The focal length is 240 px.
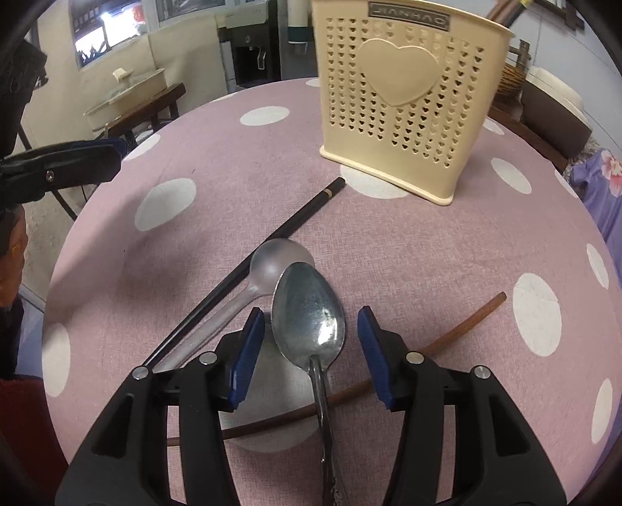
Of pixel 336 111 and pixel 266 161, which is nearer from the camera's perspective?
pixel 336 111

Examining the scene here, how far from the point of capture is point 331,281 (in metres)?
0.140

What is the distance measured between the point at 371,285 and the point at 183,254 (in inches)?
5.13

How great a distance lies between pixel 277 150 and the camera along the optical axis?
0.745 feet

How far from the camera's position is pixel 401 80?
0.396 ft

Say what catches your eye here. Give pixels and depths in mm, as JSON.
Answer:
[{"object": "brown chopstick", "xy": [463, 330], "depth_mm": 115}, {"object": "black chopstick", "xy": [243, 269], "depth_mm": 144}, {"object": "cream perforated utensil holder", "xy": [408, 101], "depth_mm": 130}, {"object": "metal spoon", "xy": [308, 315], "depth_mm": 117}]

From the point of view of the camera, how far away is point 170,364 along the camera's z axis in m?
0.110

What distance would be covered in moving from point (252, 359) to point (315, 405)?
0.041 metres

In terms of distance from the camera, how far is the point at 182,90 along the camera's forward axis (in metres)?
0.470

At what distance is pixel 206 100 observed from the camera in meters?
0.852

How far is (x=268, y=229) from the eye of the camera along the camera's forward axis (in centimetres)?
16.5

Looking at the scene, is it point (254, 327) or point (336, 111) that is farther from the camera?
point (336, 111)

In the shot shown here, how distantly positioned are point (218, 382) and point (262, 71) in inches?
40.42

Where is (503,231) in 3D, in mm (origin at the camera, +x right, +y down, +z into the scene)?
(170, -18, 160)

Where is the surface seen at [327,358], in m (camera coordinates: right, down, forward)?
(0.008, 0.053, 0.110)

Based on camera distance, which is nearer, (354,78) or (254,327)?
(254,327)

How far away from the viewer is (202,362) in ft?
0.235

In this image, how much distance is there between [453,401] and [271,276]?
115 millimetres
